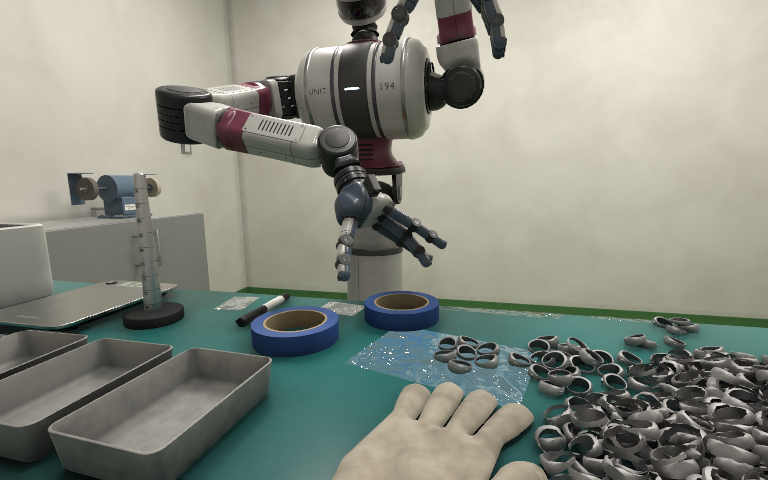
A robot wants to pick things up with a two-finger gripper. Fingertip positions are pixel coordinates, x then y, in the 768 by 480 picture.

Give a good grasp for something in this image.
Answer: [[429, 365], [490, 375]]

